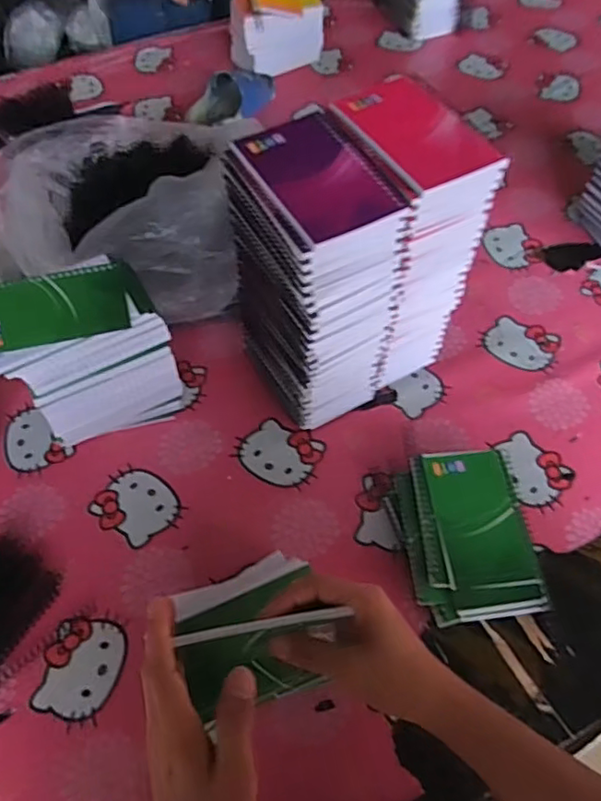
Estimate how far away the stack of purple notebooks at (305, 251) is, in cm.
58.3
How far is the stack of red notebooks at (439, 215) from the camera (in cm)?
60.1
